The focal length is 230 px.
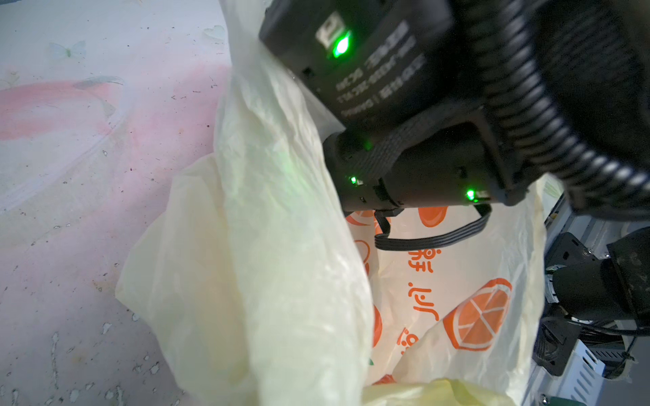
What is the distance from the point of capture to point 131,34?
329 mm

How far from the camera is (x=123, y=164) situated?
262 mm

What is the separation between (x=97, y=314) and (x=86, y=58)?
0.310m

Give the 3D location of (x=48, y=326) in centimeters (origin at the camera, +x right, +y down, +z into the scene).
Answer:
(-23.7, 8.7, 20.0)

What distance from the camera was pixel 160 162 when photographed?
0.891ft

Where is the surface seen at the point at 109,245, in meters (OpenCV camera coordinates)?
(-0.211, 0.024, 0.231)

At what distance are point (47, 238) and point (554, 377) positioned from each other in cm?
56.2

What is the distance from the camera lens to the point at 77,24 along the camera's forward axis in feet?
1.036

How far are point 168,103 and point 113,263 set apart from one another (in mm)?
199

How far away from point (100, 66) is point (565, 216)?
2.281 ft

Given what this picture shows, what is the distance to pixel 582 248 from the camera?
32.4cm

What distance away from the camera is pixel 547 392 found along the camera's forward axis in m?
0.255

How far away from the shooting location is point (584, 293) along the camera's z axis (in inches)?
10.40

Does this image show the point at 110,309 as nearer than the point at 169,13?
Yes

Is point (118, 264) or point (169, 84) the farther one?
point (169, 84)

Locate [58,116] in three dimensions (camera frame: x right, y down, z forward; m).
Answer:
(-0.301, -0.112, 0.265)

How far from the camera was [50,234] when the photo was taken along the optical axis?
22.3 cm

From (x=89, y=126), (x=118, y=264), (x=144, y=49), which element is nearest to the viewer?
(x=118, y=264)

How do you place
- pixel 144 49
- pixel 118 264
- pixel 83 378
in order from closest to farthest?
pixel 83 378, pixel 118 264, pixel 144 49

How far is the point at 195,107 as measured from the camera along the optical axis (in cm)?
30.9

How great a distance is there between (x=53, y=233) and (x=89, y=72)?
8.03 inches

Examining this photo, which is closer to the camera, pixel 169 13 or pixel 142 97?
pixel 142 97

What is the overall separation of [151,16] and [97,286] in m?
0.376
